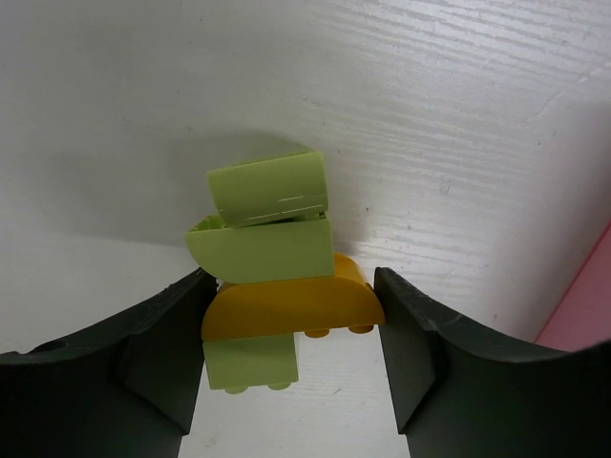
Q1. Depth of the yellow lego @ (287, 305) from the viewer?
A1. 12.4 cm

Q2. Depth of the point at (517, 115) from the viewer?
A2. 14.0 cm

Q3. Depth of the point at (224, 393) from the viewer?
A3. 20.3 cm

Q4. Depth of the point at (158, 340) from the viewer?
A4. 9.2 cm

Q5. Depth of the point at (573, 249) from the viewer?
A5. 16.9 cm

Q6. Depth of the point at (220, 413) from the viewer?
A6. 21.1 cm

